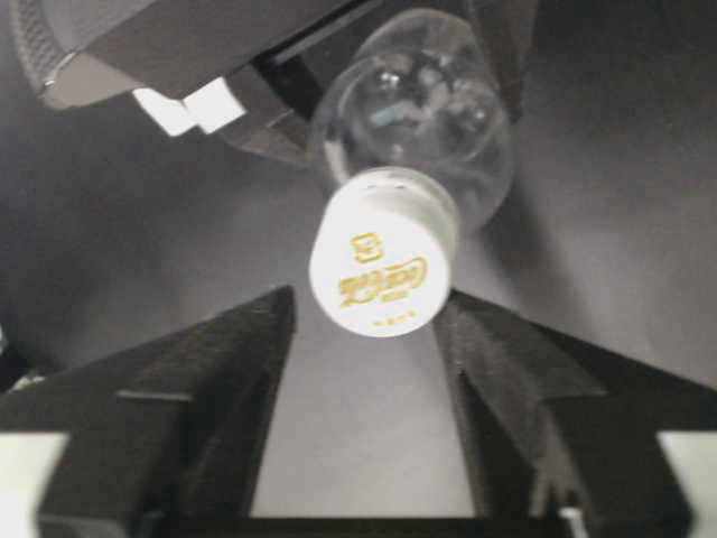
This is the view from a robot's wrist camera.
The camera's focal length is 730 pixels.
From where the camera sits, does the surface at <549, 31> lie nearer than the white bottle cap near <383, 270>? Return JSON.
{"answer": false}

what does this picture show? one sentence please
a robot gripper's dark fingers are open in front of a clear bottle with a white cap, on a dark surface.

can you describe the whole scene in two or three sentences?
a clear plastic bottle with a white cap lies on a dark grey surface, its capped end facing the camera. the cap has gold coca-cola lettering on it, and two dark gripper fingers reach in from the bottom. a black object with some small white parts sits at the top left, next to the bottle.

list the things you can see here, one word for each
bottle, cap, gripper, surface

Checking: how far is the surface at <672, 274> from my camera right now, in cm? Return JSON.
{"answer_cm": 35.0}

